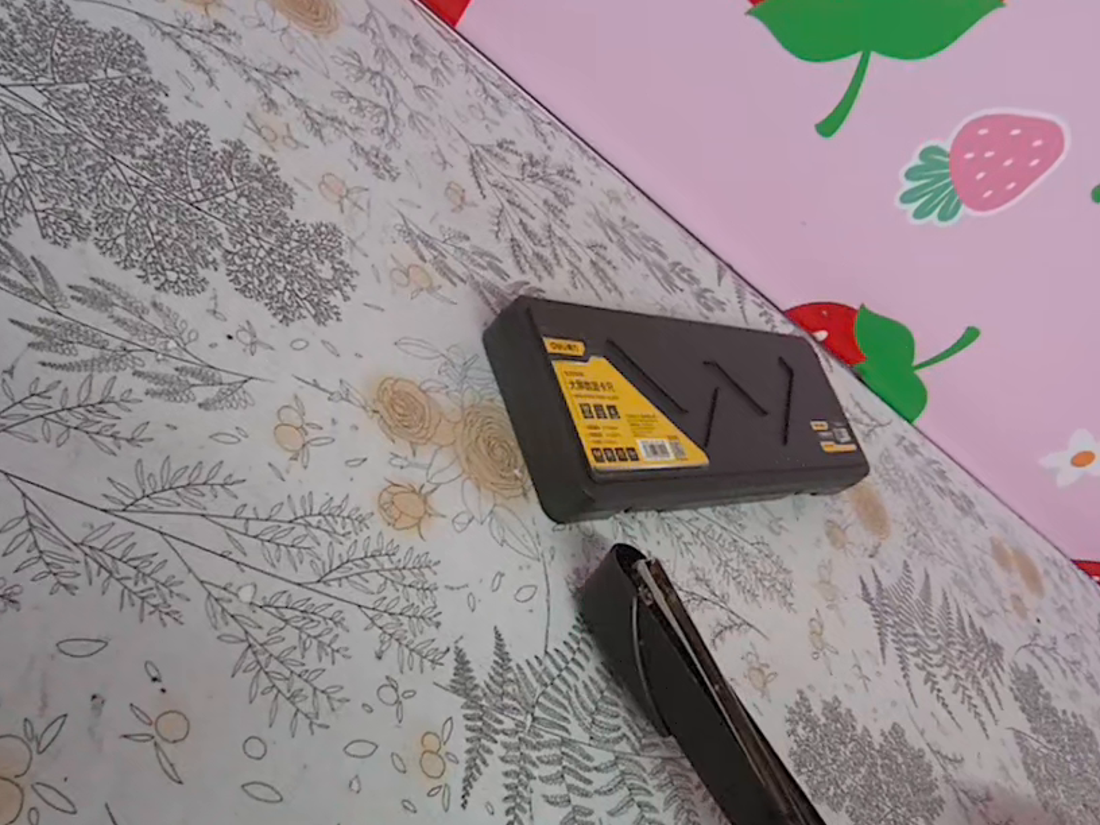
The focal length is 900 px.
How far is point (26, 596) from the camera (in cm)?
22.8
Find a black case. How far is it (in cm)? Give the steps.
Position in the image: (739, 386)
Edges: (665, 316), (688, 505)
Span in pixels = √((688 − 665)² + (505 − 316)²) = 190 px
Real span ≈ 9.4 cm
Depth = focal length × real span ÷ span in pixels = 900 × 9.4 ÷ 190 = 44.5 cm
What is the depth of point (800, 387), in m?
0.510
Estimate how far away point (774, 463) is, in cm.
45.4
